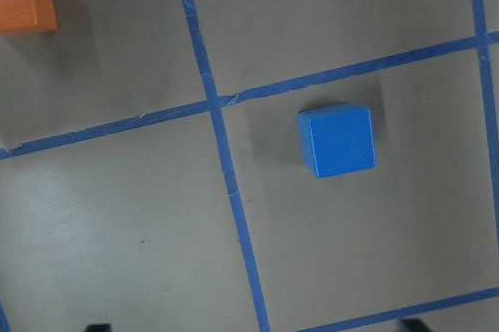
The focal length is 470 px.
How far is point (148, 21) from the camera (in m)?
0.39
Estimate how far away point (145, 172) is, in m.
0.42
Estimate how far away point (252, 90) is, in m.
0.41
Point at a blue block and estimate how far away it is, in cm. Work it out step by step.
Location: (338, 143)
Endpoints: (301, 146), (372, 134)
Size in pixels = √((372 − 301)² + (146 − 134)²) = 72 px
Actual size ≈ 5.8 cm
Depth = focal length × actual size / size in pixels = 470 × 5.8 / 72 = 37.9 cm
